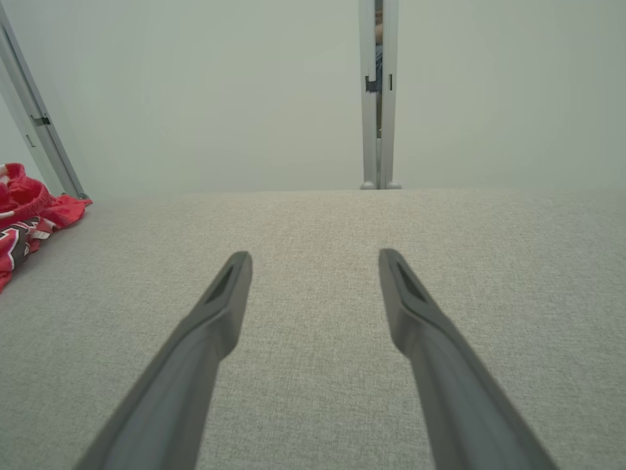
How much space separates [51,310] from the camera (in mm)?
324

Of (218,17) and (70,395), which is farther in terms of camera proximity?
(218,17)

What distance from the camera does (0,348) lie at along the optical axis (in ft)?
0.948

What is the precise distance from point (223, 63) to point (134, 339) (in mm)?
753

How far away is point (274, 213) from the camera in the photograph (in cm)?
45.7

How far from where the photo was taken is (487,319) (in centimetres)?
25.9

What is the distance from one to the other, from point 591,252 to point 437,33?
589 millimetres

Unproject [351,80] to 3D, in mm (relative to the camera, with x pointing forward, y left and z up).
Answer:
(779, -93, 374)

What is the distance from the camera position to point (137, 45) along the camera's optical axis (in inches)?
32.19

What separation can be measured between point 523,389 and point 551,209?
289 millimetres

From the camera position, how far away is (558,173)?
77.1 centimetres

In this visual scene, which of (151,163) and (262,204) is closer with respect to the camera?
(262,204)

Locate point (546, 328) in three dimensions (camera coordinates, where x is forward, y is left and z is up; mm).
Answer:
(248, -180, -72)

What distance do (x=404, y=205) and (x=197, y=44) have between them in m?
0.702

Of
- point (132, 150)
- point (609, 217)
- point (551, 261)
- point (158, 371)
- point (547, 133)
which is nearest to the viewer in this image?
point (158, 371)

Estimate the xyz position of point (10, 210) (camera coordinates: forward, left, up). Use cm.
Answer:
(40.8, 40.9, 3.3)

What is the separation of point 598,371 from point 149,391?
0.281 metres

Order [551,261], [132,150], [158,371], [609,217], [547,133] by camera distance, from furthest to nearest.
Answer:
[132,150]
[547,133]
[609,217]
[551,261]
[158,371]

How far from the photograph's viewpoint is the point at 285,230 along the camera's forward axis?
16.10 inches

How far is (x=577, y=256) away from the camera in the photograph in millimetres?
317

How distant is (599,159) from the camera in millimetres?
733

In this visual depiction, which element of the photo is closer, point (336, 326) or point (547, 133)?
point (336, 326)
